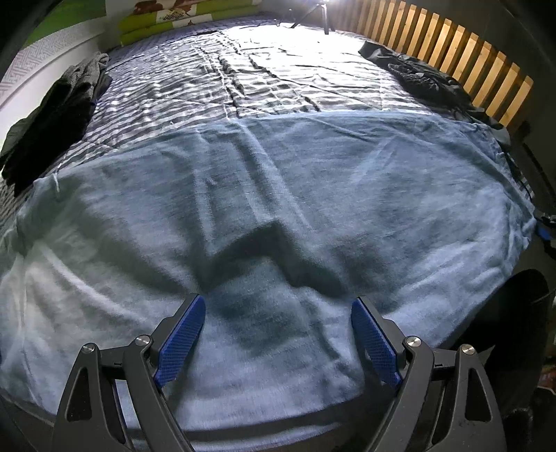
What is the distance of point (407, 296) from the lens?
116 mm

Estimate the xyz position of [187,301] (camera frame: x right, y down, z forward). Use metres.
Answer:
(-0.048, 0.034, 0.098)

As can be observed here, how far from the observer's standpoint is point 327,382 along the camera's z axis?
0.092m

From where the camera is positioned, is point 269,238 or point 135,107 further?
point 135,107

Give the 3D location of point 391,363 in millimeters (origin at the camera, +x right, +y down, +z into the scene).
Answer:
(41, 48, 61)

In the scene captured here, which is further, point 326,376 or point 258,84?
point 258,84

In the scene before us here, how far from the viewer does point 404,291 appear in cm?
11.8

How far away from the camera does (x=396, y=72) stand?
28.2 centimetres

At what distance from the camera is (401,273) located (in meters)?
0.124

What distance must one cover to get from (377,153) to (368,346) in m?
0.166

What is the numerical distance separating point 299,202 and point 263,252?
43 mm

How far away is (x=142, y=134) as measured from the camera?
0.591 ft

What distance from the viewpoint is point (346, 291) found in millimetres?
119

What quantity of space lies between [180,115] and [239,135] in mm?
99

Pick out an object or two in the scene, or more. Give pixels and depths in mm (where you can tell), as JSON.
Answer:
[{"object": "bed", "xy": [278, 70], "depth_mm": 257}, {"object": "light blue blanket", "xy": [312, 181], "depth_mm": 151}, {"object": "slatted wooden headboard", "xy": [469, 59]}]

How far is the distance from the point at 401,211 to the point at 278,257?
105mm

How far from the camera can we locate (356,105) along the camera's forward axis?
0.742ft

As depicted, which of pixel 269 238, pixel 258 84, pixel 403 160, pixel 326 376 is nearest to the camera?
pixel 326 376
